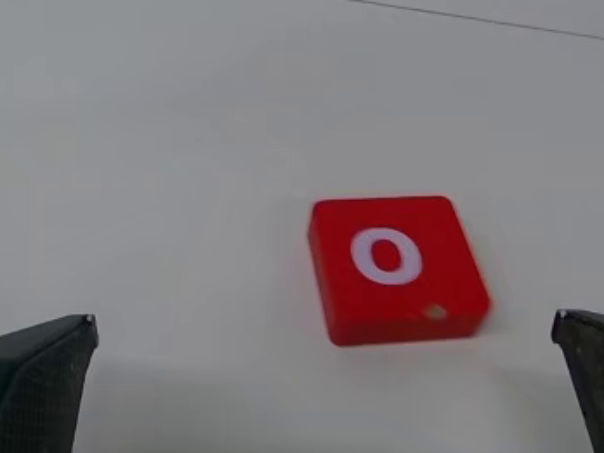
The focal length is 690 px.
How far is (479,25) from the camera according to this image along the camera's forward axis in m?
0.23

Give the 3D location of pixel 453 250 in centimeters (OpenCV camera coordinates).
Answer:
(3.1, 0.5, 14.1)

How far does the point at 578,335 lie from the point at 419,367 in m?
0.05

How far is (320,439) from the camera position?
126 mm

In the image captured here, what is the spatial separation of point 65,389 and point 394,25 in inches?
6.71

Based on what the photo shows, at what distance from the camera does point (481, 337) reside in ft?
0.48

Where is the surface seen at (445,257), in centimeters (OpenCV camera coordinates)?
(2.9, 0.6, 13.9)

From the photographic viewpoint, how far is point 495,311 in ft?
0.50

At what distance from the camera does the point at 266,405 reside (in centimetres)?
12.9

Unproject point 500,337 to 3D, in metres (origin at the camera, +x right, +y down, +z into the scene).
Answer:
(0.042, 0.024, 0.148)

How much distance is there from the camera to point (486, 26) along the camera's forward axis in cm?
22.8

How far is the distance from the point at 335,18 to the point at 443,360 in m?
0.12

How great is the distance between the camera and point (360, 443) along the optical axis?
4.98 inches

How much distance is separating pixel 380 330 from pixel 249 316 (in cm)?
2.8

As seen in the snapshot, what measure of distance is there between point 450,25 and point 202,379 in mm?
150

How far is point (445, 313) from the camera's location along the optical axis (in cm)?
13.1

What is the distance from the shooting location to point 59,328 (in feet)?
0.30

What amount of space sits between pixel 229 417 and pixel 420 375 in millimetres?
40
